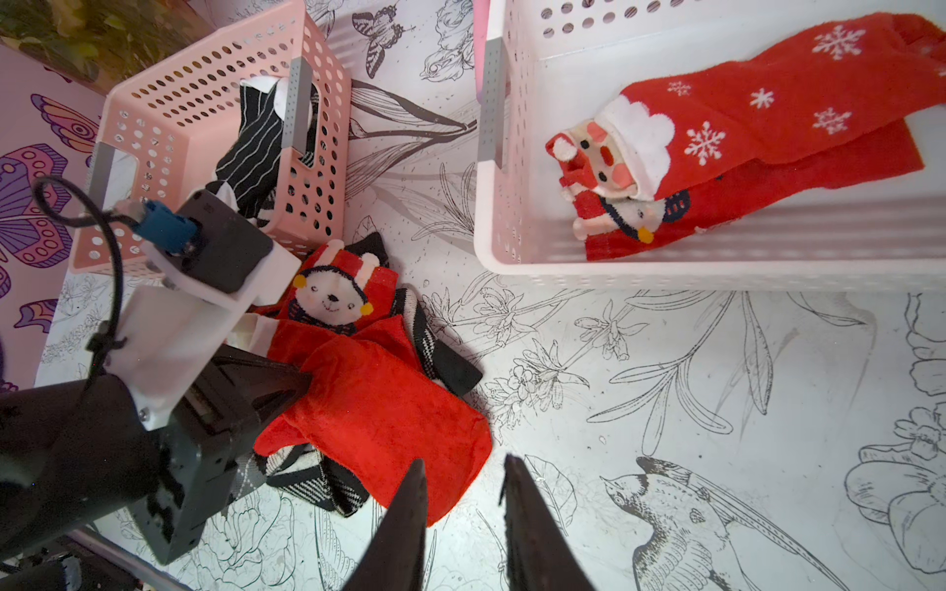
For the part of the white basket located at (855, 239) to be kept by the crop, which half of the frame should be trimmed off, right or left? left
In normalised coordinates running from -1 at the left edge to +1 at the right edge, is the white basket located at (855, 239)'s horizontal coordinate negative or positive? positive
